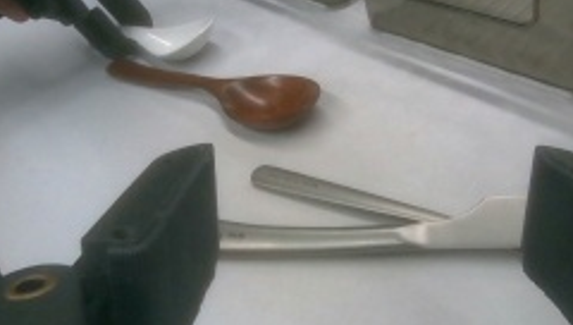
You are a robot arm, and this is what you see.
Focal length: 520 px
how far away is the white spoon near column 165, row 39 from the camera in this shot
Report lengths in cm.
36.4 cm or so.
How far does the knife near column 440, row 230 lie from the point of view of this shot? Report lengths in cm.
The knife near column 440, row 230 sits about 19.9 cm away.
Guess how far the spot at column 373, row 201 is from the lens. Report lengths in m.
It's 0.226 m away.
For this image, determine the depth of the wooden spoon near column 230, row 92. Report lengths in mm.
It's 294 mm away.
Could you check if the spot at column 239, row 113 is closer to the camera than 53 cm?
yes
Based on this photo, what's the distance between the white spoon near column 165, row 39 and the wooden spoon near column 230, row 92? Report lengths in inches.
About 3.9 in.
